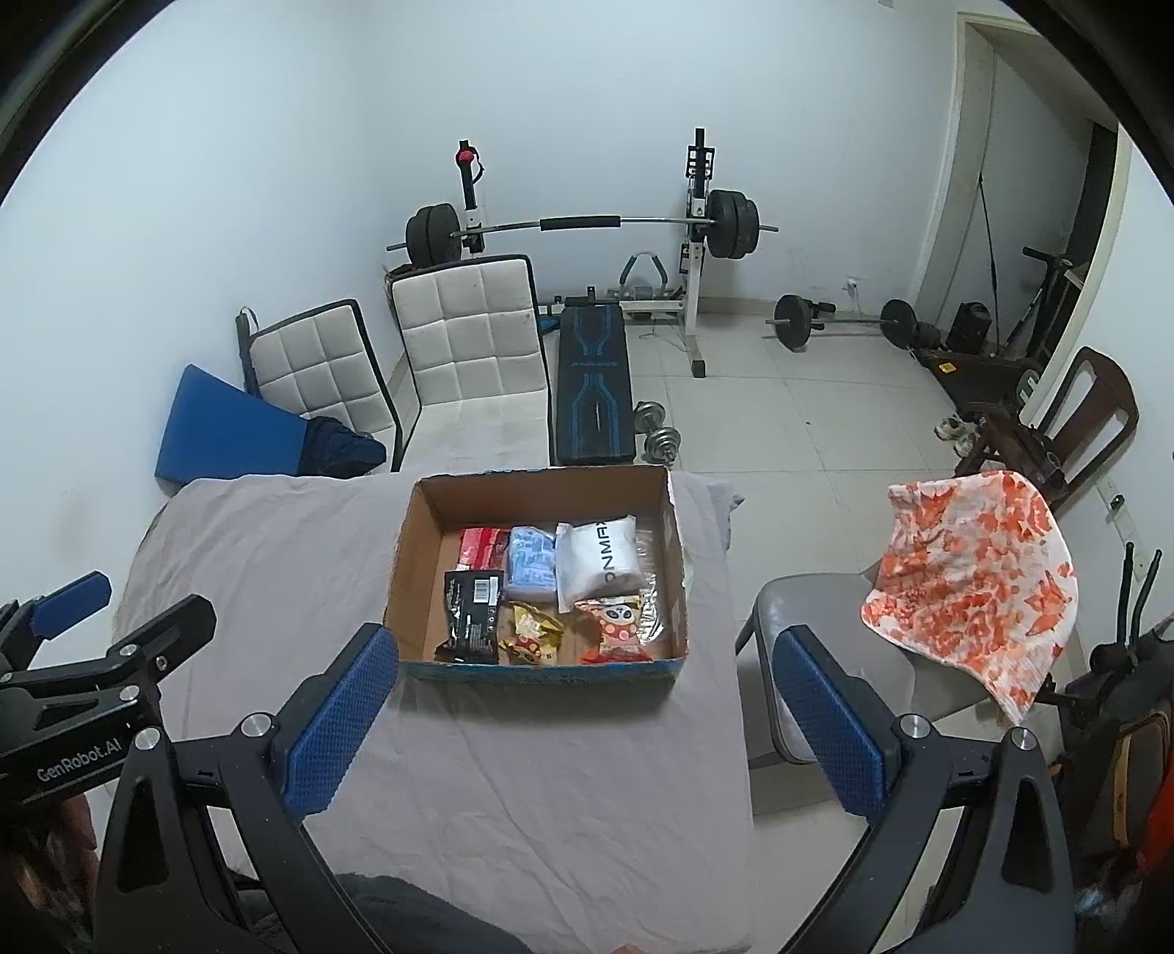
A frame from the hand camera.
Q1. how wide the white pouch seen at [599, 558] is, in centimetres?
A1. ~10.5 cm

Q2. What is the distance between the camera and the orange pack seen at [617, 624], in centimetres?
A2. ~50.2 cm

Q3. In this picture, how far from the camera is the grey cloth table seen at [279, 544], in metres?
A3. ~0.650 m

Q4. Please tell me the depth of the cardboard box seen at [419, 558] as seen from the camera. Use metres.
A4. ~0.565 m

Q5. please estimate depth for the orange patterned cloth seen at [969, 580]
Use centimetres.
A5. ~60.5 cm

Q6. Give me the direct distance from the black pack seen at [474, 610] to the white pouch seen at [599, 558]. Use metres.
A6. ~0.169 m

